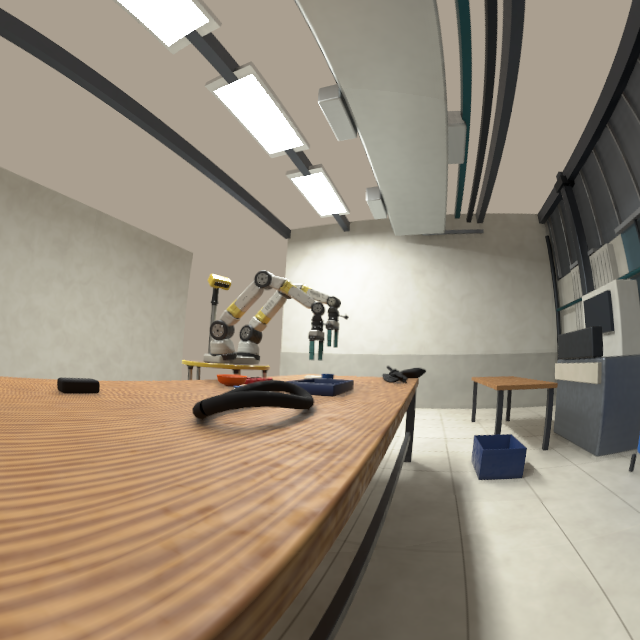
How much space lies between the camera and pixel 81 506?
0.525ft

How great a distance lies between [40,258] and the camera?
4.224m

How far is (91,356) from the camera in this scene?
555.0cm

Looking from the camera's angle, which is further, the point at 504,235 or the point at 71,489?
the point at 504,235

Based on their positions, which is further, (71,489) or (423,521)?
(423,521)

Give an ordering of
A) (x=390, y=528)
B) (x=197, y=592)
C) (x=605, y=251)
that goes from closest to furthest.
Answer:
(x=197, y=592) → (x=390, y=528) → (x=605, y=251)

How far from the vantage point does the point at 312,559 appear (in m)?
0.196

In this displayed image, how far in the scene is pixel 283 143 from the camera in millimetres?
3716

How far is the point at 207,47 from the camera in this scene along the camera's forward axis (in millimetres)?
1964

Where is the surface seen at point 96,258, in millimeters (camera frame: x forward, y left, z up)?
(5663, 5442, 1497)

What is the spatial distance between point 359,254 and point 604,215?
16.642ft

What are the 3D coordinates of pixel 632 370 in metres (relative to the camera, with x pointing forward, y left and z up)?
(1.631, -2.944, -0.476)

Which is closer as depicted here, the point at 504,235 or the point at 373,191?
the point at 373,191

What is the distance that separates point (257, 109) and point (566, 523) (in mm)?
4816

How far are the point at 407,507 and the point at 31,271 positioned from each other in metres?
7.395

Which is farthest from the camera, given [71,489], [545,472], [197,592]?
[545,472]

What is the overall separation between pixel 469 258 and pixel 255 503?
6475 mm

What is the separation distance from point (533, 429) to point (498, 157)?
3967 mm

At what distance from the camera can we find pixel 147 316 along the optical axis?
727.9 centimetres

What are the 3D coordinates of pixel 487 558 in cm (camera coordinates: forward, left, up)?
(89.6, -77.7, -110.6)

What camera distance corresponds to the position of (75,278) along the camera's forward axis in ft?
16.855

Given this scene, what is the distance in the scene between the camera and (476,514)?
1338 mm

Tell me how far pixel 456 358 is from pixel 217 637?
6102 millimetres
